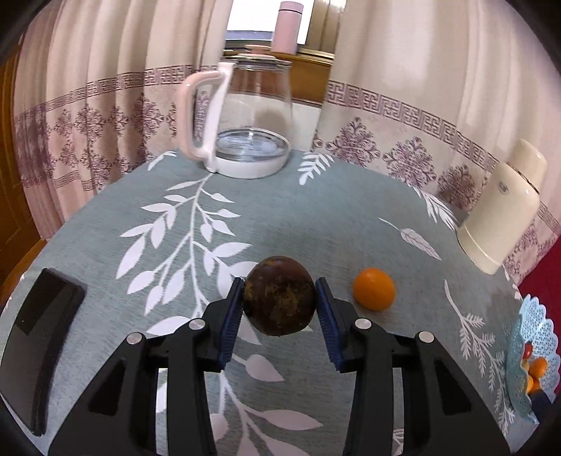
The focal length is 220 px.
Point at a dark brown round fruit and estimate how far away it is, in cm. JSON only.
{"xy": [278, 296], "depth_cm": 10.4}
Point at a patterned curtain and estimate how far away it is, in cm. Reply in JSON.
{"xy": [403, 81], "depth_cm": 33.1}
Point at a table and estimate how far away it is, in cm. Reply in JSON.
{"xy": [315, 218], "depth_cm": 26.9}
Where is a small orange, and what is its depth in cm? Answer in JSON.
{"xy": [374, 288], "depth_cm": 16.8}
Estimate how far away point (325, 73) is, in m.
0.389
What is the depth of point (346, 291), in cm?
19.2
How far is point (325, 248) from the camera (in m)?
0.230
